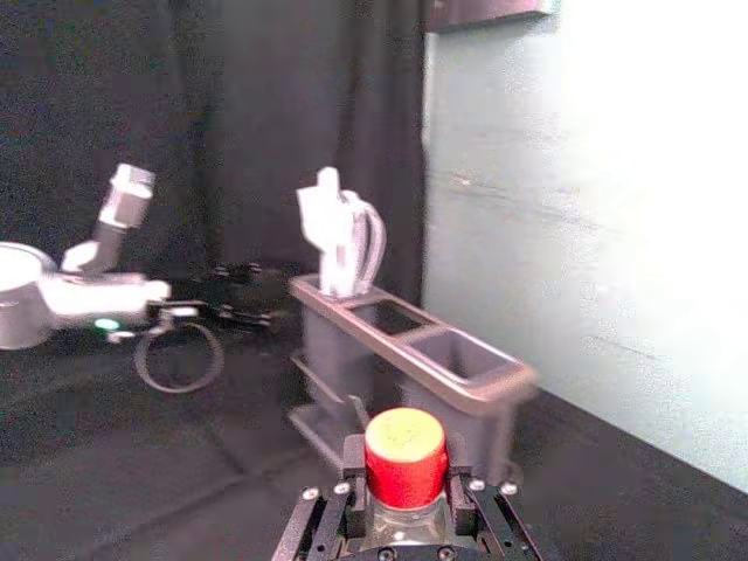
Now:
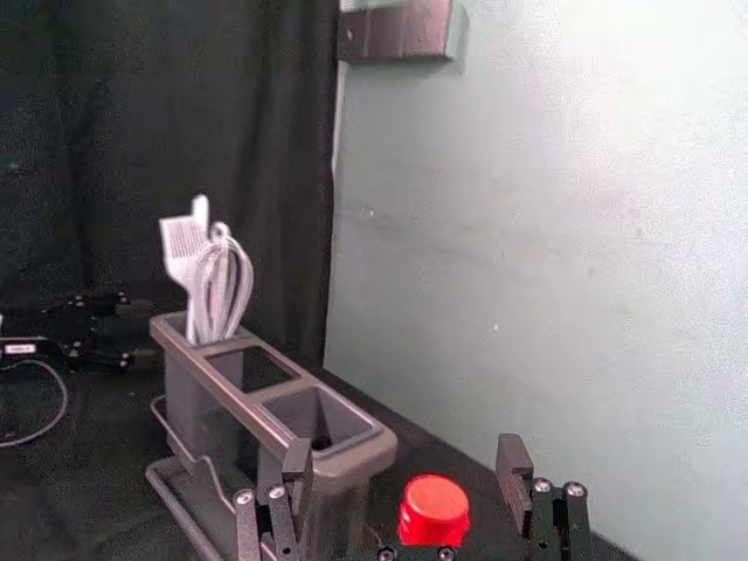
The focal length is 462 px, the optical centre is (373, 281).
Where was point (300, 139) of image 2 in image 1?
[392, 115]
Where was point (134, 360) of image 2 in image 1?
[275, 320]
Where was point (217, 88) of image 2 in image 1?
[314, 72]
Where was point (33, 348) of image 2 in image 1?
[193, 311]
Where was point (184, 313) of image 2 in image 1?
[316, 276]
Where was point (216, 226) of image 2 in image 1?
[343, 194]
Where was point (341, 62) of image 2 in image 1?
[429, 34]
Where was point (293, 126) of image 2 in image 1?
[385, 103]
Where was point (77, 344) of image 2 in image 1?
[227, 307]
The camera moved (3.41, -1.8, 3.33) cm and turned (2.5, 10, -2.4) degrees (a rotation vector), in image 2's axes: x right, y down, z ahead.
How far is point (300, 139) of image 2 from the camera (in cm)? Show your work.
Same point in image 1: (392, 115)
Lens distortion: small
Corrected for the turn = (392, 115) rotated by (-2.5, -10, 2.4) degrees = (318, 136)
Disparity in x = 318 − 300 = 18 px
Pixels from centre = 318 − 373 = -55 px
Depth = (focal length × move right − pixels from centre × move ahead) ÷ disparity = (462 × 3.41 − (-55) × 3.33) ÷ 18 = (1575.42 − (-183.15)) ÷ 18 = 1758.57 ÷ 18 = 97.7 cm
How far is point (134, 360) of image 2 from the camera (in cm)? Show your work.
Same point in image 1: (275, 320)
Lens distortion: small
Corrected for the turn = (275, 320) rotated by (-2.5, -10, 2.4) degrees = (184, 337)
Disparity in x = 184 − 134 = 50 px
Pixels from centre = 184 − 373 = -189 px
Depth = (focal length × move right − pixels from centre × move ahead) ÷ disparity = (462 × 3.41 − (-189) × 3.33) ÷ 50 = (1575.42 − (-629.37)) ÷ 50 = 2204.79 ÷ 50 = 44.1 cm
